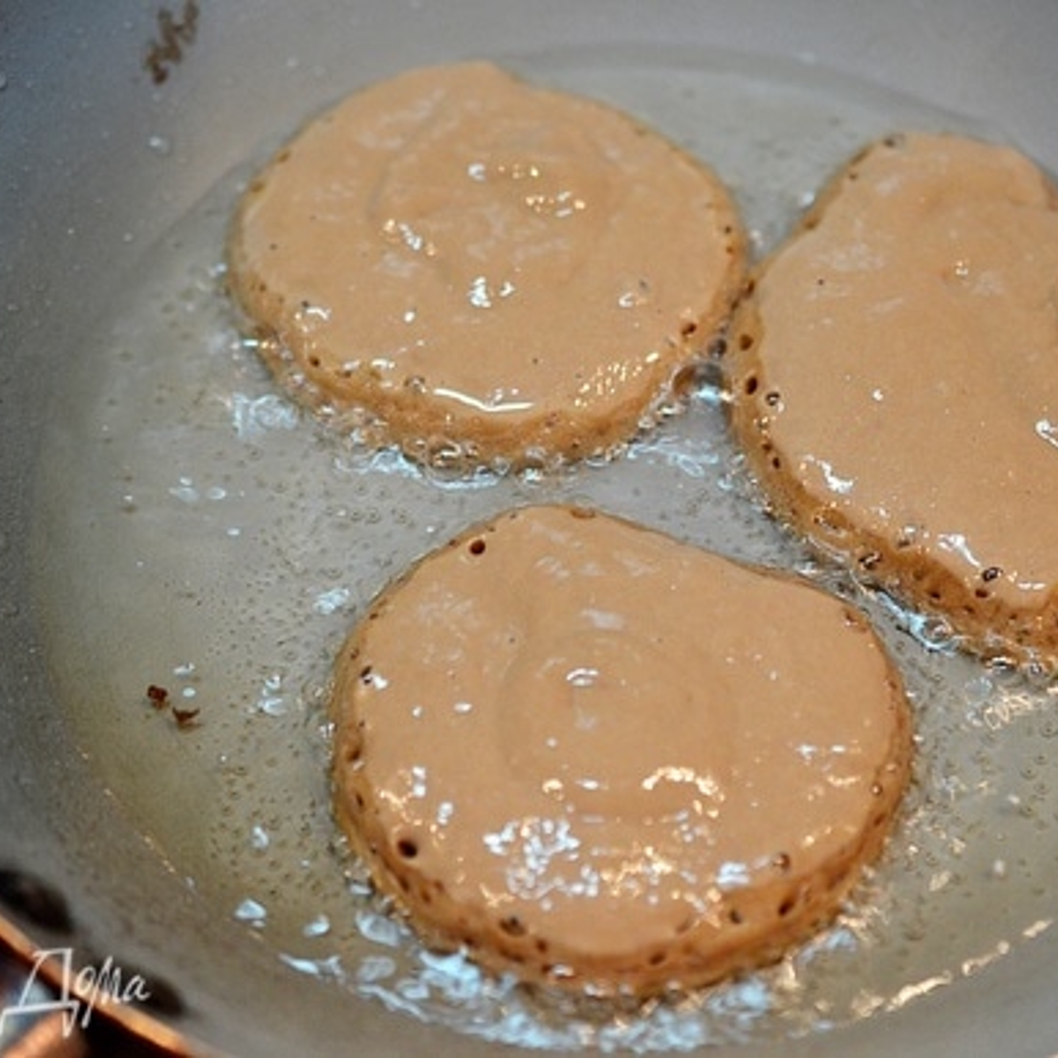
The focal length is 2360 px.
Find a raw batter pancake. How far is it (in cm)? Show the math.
Pixel: (612, 749)
Opposite edges: (338, 716), (903, 788)
Apparent size = √((903 − 338)² + (788 − 716)²) = 570 px
Physical size ≈ 9.2 cm
Distance from the camera = focal length × physical size ÷ apparent size = 2360 × 9.2 ÷ 570 = 38.1 cm
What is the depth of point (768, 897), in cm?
37.2
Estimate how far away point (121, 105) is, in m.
0.46
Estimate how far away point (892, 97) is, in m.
0.48
